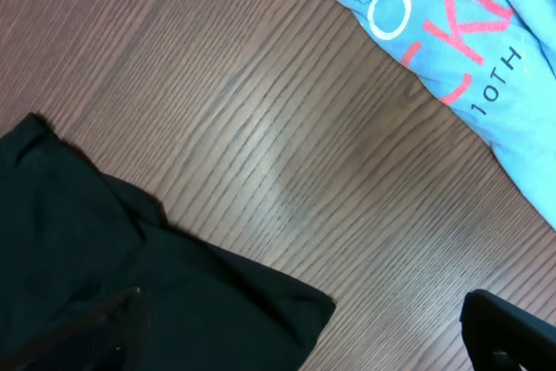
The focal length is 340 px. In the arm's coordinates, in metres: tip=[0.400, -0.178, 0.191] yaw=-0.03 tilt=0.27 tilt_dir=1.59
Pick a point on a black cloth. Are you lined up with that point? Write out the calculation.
Black cloth: pixel (79, 242)
Spot straight below the gripper: (309, 187)
Offset right in the image: about -0.205 m
Offset up in the image: about -0.051 m
Image right, in the arm's axes = (cos(yaw), sin(yaw)) = (cos(-0.03), sin(-0.03)) = (1.000, -0.030)
Image up, in the arm's axes = (-sin(yaw), cos(yaw)) = (0.030, 1.000)
Move = offset right * image right + offset up * image up = -0.205 * (1.000, -0.030) + (-0.051) * (0.030, 1.000) = (-0.207, -0.045) m
Goal = tip + move = (0.400, -0.178) + (-0.207, -0.045) = (0.193, -0.223) m
Length of the move = sqrt((-0.207)^2 + (-0.045)^2) = 0.212 m
Lined up (within 0.02 m)? 0.212 >= 0.02, so no
